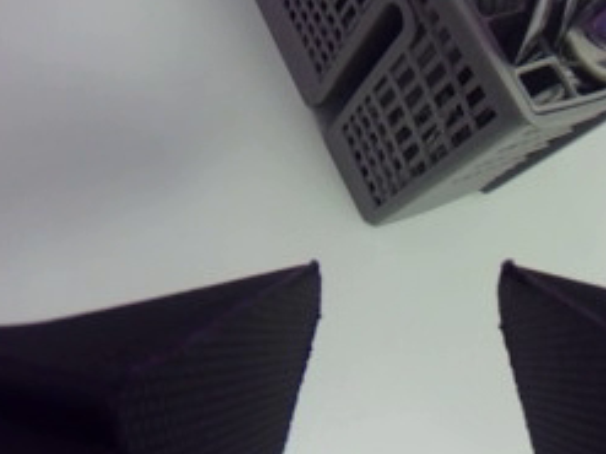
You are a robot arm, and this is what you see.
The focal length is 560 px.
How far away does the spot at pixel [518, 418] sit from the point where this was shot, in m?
0.241 m
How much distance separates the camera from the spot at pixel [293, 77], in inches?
10.2 in
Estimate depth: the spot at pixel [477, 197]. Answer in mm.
270 mm
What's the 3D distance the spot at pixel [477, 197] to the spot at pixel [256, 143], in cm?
11.3 cm
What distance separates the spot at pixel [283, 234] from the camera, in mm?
237 mm
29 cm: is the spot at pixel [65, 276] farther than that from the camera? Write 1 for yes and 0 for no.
0
